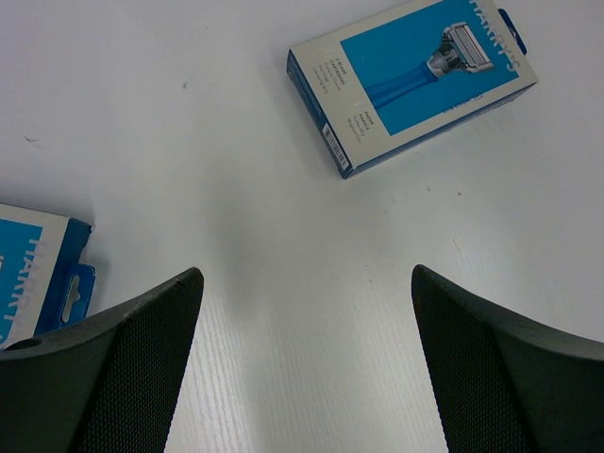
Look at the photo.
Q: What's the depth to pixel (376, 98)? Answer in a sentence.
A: Measured from the camera, pixel (376, 98) is 29.8 cm away.
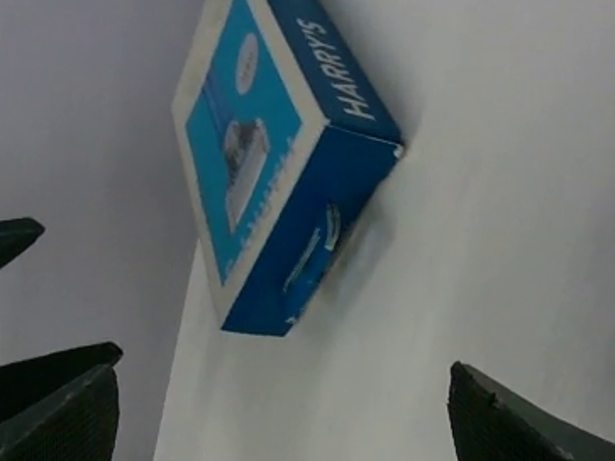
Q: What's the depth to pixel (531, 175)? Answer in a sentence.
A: Measured from the camera, pixel (531, 175) is 18.5 cm away.
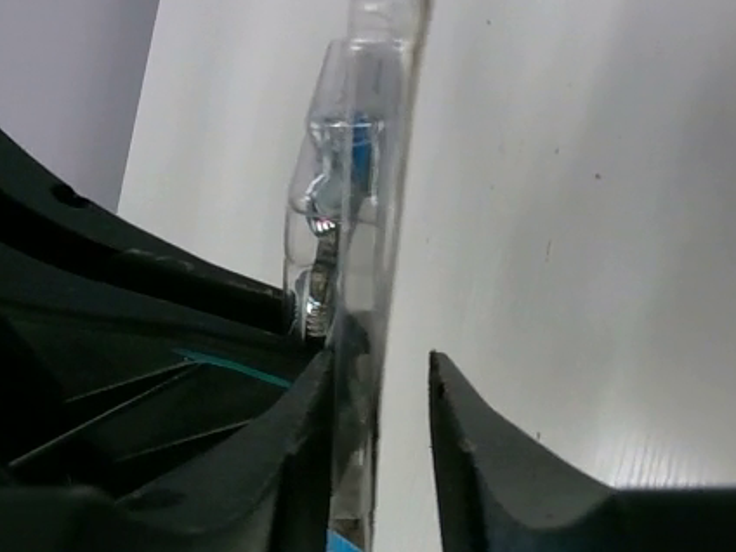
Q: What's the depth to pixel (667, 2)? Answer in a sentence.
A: Measured from the camera, pixel (667, 2) is 32.6 cm away.
